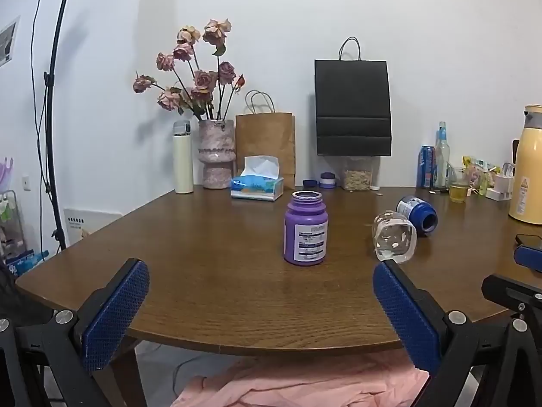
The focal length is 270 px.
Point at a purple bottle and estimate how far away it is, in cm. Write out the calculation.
Location: (306, 221)
Opposite edges: (284, 227), (327, 229)
Size in pixels = sqrt((327 - 284)**2 + (229 - 227)**2) = 43 px
Physical size ~ 6.0 cm
Distance from the camera = focal length * physical size / size in pixels = 270 * 6.0 / 43 = 37.7 cm
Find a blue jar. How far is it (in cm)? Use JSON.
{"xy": [418, 211], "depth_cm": 43.7}
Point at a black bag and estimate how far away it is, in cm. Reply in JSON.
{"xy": [351, 91], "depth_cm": 78.8}
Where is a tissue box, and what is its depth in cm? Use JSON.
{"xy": [260, 188], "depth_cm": 74.1}
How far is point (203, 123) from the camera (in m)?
0.87
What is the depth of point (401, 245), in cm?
34.9
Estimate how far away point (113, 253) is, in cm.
38.3
